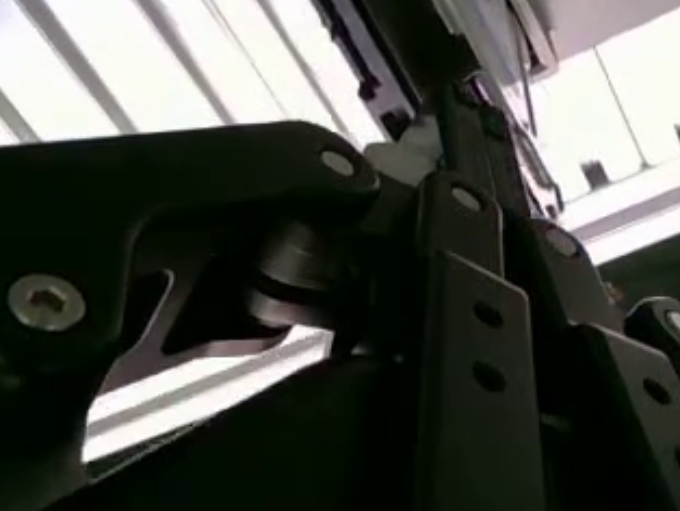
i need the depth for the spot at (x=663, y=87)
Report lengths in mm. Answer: Approximately 317 millimetres.
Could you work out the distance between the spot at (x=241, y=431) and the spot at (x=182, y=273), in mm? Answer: 31 millimetres
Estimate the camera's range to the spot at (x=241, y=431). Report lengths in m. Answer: I'd estimate 0.077 metres.
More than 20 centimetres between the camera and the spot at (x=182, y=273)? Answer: no
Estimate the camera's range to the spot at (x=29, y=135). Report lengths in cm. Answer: It's roughly 35.7 centimetres from the lens.
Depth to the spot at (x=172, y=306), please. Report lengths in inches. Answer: The spot at (x=172, y=306) sits about 4.1 inches away.
